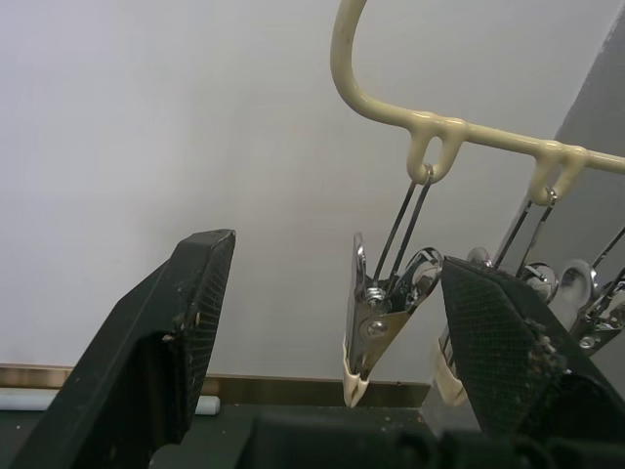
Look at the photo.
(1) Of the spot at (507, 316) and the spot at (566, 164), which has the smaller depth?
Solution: The spot at (507, 316)
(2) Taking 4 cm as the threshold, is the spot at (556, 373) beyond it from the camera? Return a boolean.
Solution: True
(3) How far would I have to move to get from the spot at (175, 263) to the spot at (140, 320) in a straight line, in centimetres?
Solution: 1.5 cm
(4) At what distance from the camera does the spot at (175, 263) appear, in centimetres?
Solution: 7.6 cm
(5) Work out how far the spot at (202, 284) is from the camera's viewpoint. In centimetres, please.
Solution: 7.2 cm
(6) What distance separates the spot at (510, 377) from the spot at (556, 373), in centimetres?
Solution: 1.0 cm
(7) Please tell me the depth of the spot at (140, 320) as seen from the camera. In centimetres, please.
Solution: 6.4 cm
